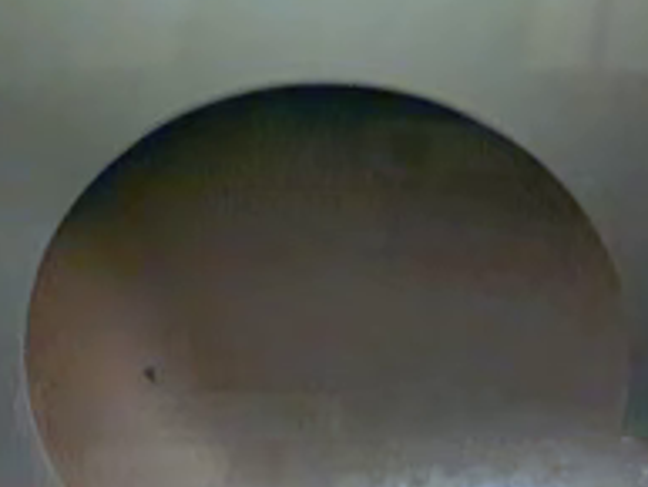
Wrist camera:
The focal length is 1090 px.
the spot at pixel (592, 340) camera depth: 8.8 centimetres.
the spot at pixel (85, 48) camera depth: 8.0 centimetres.
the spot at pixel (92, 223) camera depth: 8.4 centimetres.
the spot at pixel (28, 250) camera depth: 8.5 centimetres.
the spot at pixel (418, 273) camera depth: 8.6 centimetres.
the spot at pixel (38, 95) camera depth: 8.1 centimetres.
